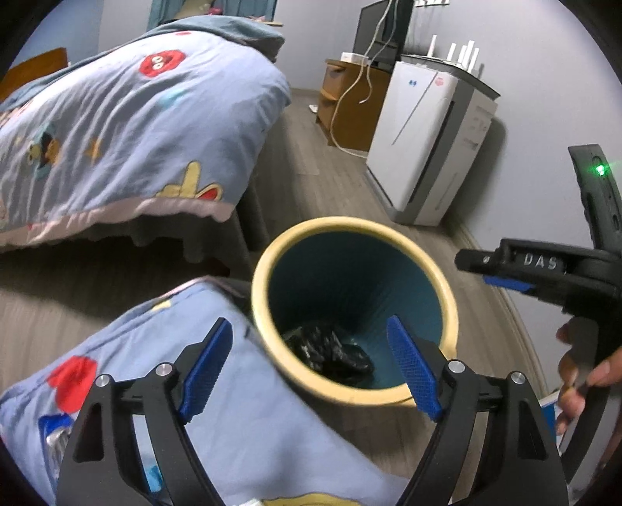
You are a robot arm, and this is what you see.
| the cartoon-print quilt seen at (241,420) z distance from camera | 18 cm |
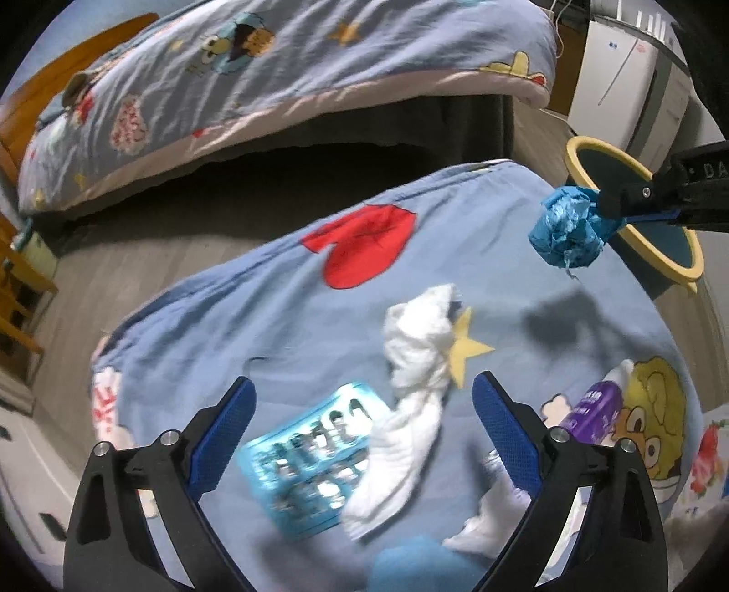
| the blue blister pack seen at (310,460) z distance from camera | 14 cm |
